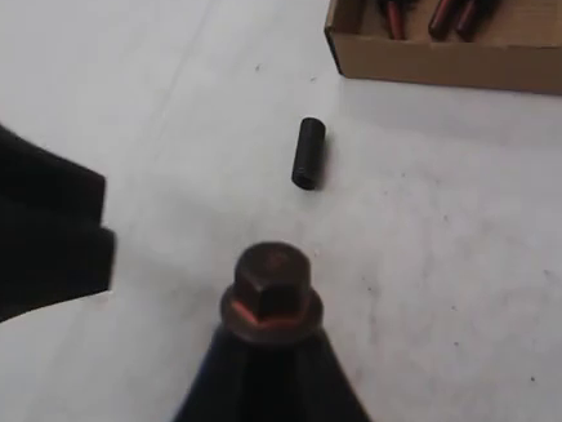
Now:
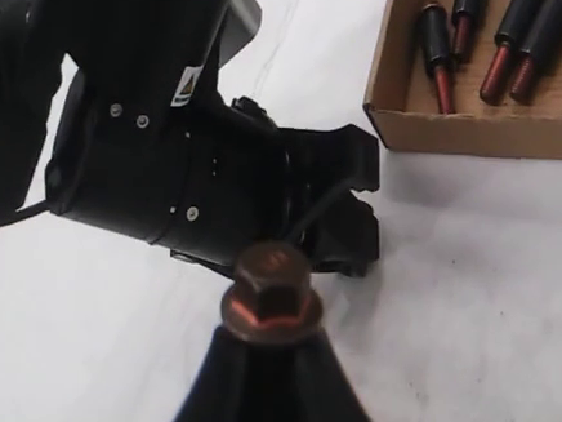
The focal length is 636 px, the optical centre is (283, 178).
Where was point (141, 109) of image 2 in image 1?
moved
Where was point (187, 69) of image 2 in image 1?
moved
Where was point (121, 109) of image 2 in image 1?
moved
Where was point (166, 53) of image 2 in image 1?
moved
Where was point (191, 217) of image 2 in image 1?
moved
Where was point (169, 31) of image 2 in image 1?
moved
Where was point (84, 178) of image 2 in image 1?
moved
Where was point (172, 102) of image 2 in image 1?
moved
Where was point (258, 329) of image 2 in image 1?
moved
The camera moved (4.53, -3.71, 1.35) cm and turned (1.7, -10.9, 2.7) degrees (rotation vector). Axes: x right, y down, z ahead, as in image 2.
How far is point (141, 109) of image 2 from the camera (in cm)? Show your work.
Same point in image 1: it moved, so can't triangulate
Depth by eye ≈ 23.0 cm
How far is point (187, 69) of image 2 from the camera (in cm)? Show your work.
Same point in image 1: it moved, so can't triangulate
Depth by eye ≈ 23.1 cm
